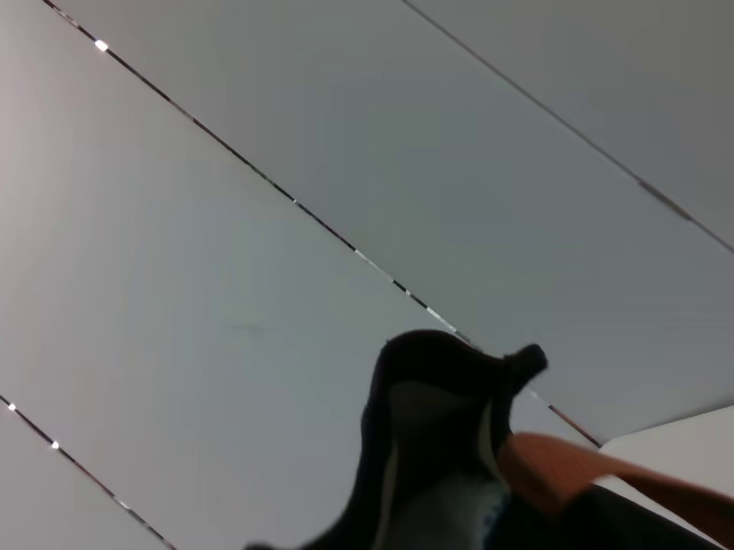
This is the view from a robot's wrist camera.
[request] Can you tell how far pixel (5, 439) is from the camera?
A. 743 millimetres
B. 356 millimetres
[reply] A
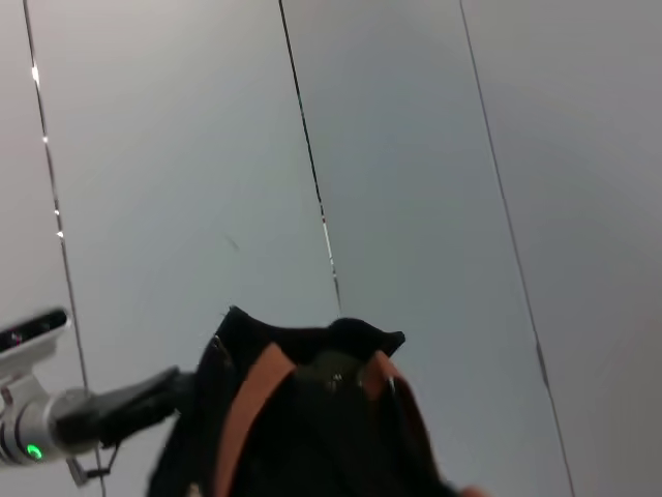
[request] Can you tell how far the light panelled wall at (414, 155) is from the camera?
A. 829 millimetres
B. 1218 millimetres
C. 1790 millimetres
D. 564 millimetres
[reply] A
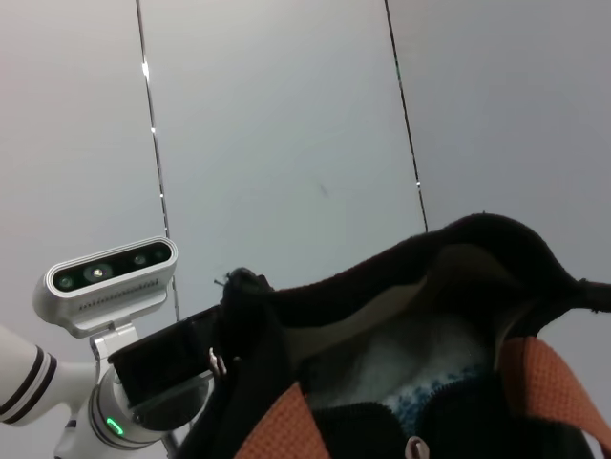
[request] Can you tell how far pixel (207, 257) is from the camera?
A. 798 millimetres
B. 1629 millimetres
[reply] A
